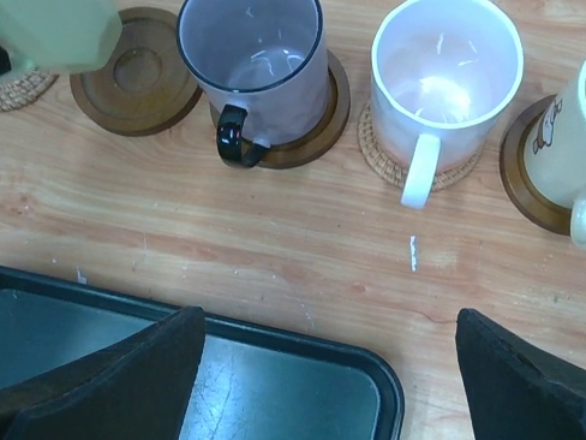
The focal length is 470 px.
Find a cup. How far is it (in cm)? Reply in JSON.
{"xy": [251, 33], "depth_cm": 33.3}
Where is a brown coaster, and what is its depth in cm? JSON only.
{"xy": [548, 214], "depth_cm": 33.7}
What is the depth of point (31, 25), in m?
0.256
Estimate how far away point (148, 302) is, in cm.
32.5
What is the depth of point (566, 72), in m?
0.367
